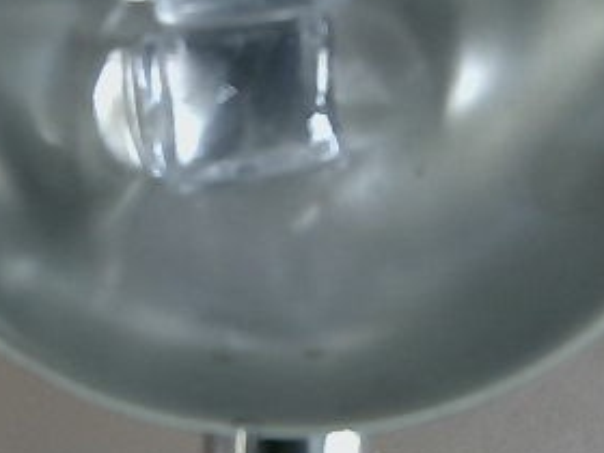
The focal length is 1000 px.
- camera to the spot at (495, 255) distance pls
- 187 millimetres
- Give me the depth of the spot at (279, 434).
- 114 millimetres
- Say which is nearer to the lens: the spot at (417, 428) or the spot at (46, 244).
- The spot at (46, 244)
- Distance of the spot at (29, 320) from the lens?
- 157 millimetres
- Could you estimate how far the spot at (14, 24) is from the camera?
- 165 millimetres
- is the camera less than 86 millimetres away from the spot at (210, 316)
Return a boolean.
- False
